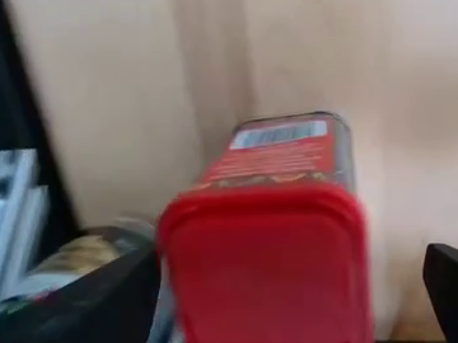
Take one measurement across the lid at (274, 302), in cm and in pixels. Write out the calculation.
Actual size ≈ 4.6 cm
Edges: (178, 309), (366, 296)
Size in pixels = √((366 - 178)² + (309 - 296)²) = 188 px
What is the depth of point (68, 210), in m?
0.194
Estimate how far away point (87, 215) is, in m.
0.196
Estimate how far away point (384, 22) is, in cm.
14.1
